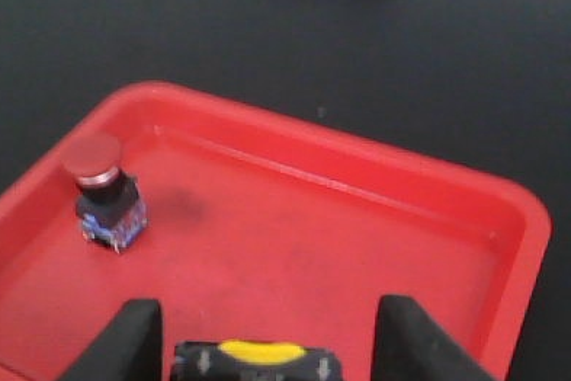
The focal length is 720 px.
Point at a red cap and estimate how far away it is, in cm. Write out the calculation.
Pixel: (92, 157)
Edge pixels: (63, 159), (119, 159)
Apparent span = 119 - 63 = 56 px
Real span ≈ 3.5 cm
Depth = focal length × real span / apparent span = 720 × 3.5 / 56 = 45.0 cm
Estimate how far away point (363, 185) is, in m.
0.504
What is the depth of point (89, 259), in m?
0.476
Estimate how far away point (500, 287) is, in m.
0.418
